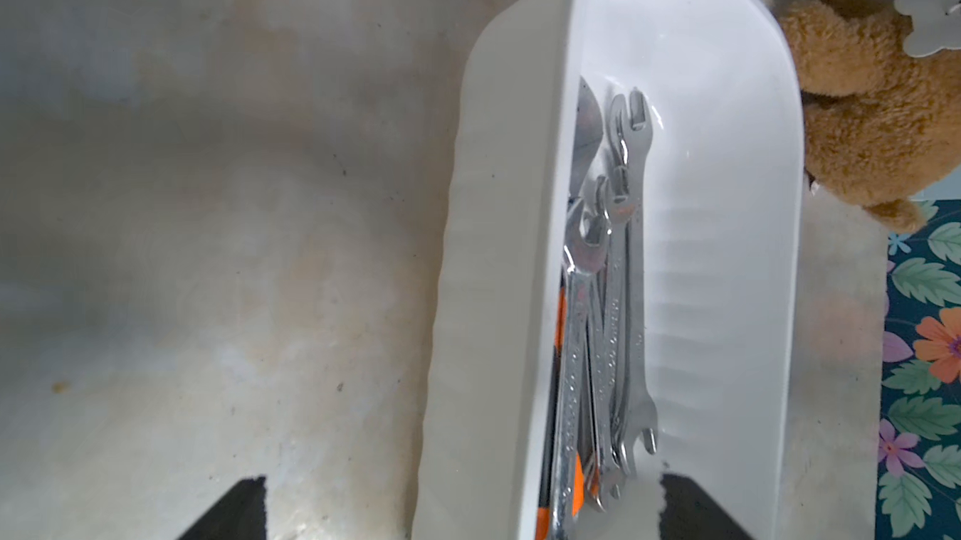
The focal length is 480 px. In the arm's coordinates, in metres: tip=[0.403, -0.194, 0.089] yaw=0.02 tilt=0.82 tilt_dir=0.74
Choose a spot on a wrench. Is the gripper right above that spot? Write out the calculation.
Wrench: pixel (583, 247)
Going straight down, the gripper lands at: (338, 406)
Error right in the image ≈ 0.105 m
Error up in the image ≈ 0.047 m
Image right, in the arm's axes = (cos(yaw), sin(yaw)) = (cos(0.02), sin(0.02)) = (1.000, 0.020)
Image up, in the arm's axes = (-sin(yaw), cos(yaw)) = (-0.020, 1.000)
Move = error right × image right + error up × image up = 0.105 × (1.000, 0.020) + 0.047 × (-0.020, 1.000) = (0.104, 0.049) m
New position = tip + move = (0.403, -0.194) + (0.104, 0.049) = (0.507, -0.145) m
Distance to move = √(0.104² + 0.049²) = 0.115 m
Lined up (within 0.02 m)? 0.115 ≥ 0.02, so no
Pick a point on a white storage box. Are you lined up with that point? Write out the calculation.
White storage box: pixel (649, 19)
Going straight down, the gripper lands at: (338, 406)
Error right in the image ≈ 0.106 m
Error up in the image ≈ 0.130 m
Image right, in the arm's axes = (cos(yaw), sin(yaw)) = (cos(0.02), sin(0.02)) = (1.000, 0.020)
Image up, in the arm's axes = (-sin(yaw), cos(yaw)) = (-0.020, 1.000)
Move = error right × image right + error up × image up = 0.106 × (1.000, 0.020) + 0.130 × (-0.020, 1.000) = (0.103, 0.132) m
New position = tip + move = (0.403, -0.194) + (0.103, 0.132) = (0.506, -0.062) m
Distance to move = √(0.103² + 0.132²) = 0.167 m
Lined up (within 0.02 m)? 0.167 ≥ 0.02, so no
